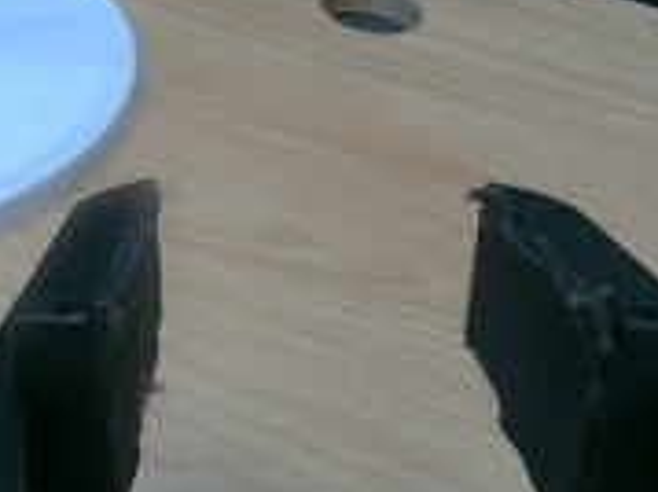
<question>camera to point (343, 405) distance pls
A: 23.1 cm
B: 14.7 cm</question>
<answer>A: 23.1 cm</answer>
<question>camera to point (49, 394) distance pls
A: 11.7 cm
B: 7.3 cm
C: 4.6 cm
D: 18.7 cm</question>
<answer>B: 7.3 cm</answer>
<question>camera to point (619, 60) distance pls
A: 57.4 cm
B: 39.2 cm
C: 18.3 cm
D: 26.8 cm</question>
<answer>B: 39.2 cm</answer>
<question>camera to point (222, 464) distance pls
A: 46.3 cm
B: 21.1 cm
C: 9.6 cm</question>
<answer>B: 21.1 cm</answer>
